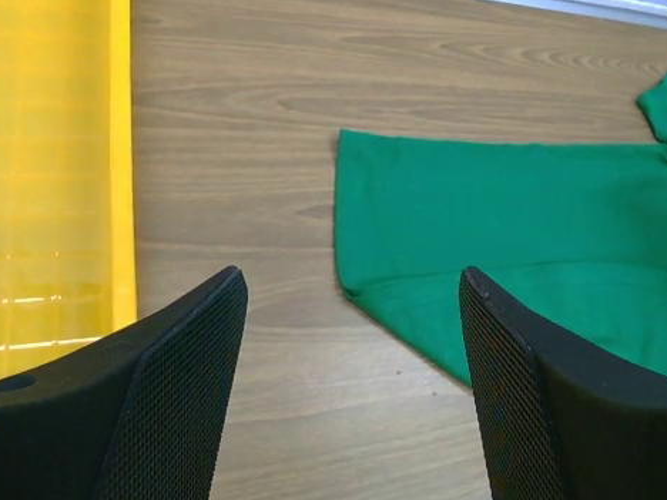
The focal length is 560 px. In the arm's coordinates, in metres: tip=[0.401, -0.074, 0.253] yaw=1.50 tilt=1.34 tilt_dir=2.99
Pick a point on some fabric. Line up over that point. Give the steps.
Fabric: pixel (605, 235)
Spot straight below the gripper: (238, 386)
Error right in the image: about 0.313 m
Error up in the image: about 0.146 m
Image right, in the arm's axes = (cos(yaw), sin(yaw)) = (cos(1.50), sin(1.50)) = (0.071, 0.997)
Image up, in the arm's axes = (-sin(yaw), cos(yaw)) = (-0.997, 0.071)
Move = error right * image right + error up * image up = 0.313 * (0.071, 0.997) + 0.146 * (-0.997, 0.071) = (-0.123, 0.322) m
Goal = tip + move = (0.401, -0.074) + (-0.123, 0.322) = (0.278, 0.248) m
Length of the move = sqrt((-0.123)^2 + 0.322^2) = 0.345 m
Lined up before moving (within 0.02 m)? 0.345 >= 0.02, so no
